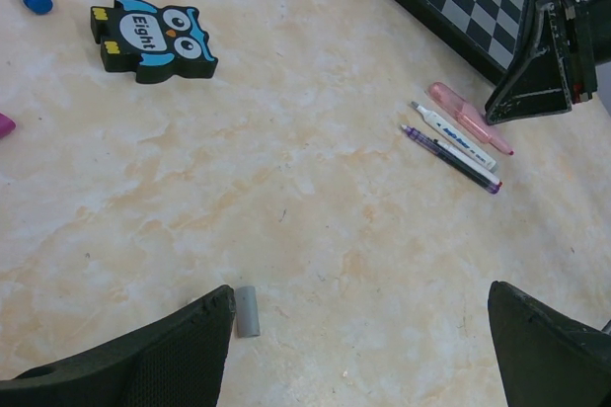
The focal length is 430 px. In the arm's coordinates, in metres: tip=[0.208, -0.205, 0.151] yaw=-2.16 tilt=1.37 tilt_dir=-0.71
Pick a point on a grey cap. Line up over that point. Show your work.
Grey cap: at (249, 312)
Going straight down, the gripper lands at: (251, 358)
Error right in the image ≈ -0.007 m
Error up in the image ≈ 0.025 m
Image right, in the arm's axes = (cos(yaw), sin(yaw)) = (cos(-2.16), sin(-2.16)) = (-0.556, -0.831)
Image up, in the arm's axes = (-sin(yaw), cos(yaw)) = (0.831, -0.556)
Move = error right × image right + error up × image up = -0.007 × (-0.556, -0.831) + 0.025 × (0.831, -0.556) = (0.025, -0.008) m
New position = tip + move = (0.208, -0.205) + (0.025, -0.008) = (0.233, -0.213) m
Length of the move = √(0.025² + (-0.008)²) = 0.026 m
Lined up before the move (within 0.02 m)? 0.026 ≥ 0.02, so no
